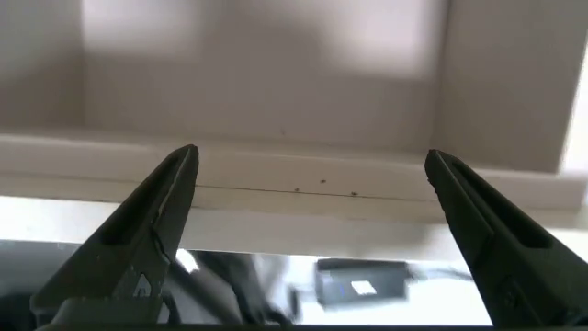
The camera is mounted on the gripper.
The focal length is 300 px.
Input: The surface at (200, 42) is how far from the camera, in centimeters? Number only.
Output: 28.1
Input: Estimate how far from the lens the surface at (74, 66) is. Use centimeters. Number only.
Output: 26.6
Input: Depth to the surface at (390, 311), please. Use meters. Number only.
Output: 0.662
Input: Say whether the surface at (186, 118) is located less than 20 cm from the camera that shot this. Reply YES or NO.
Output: NO
